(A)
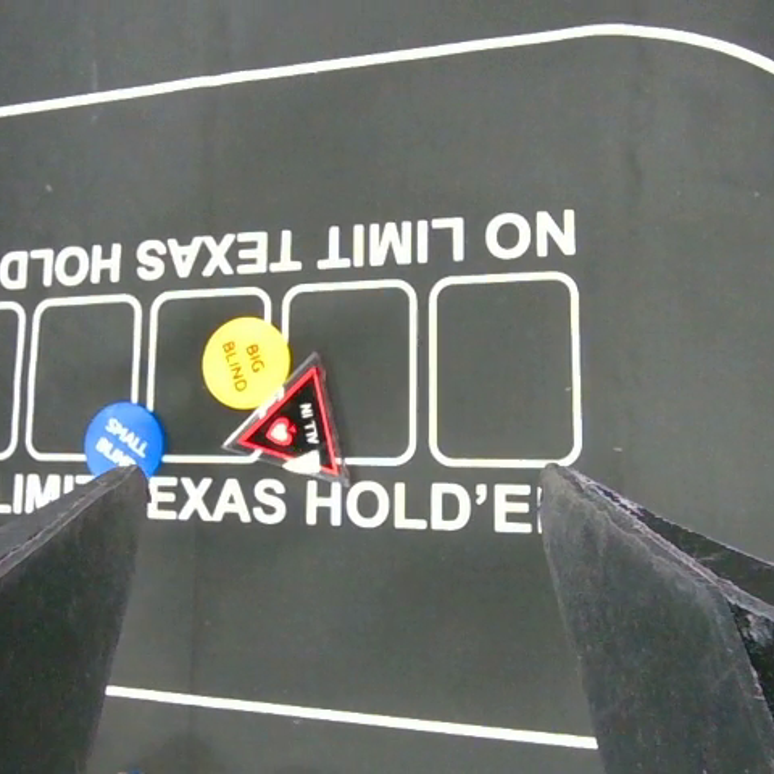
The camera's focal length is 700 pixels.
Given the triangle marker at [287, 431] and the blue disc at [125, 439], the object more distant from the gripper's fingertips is the blue disc.
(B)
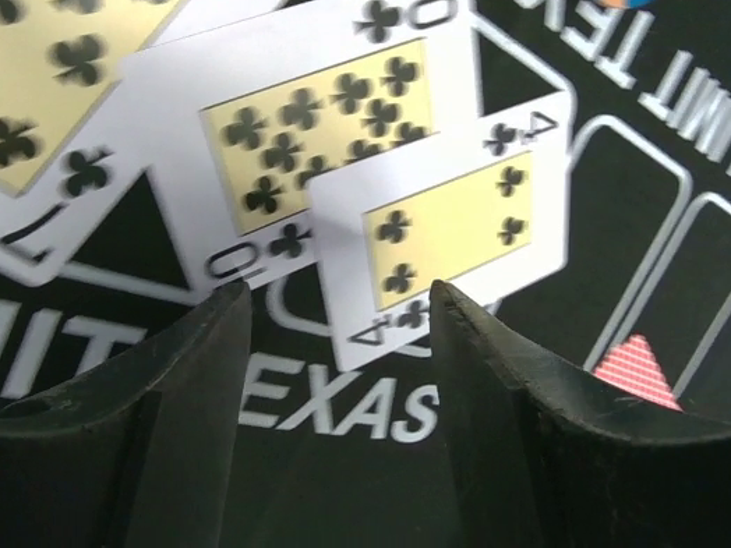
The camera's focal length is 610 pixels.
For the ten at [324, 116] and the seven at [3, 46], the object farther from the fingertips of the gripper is the seven.
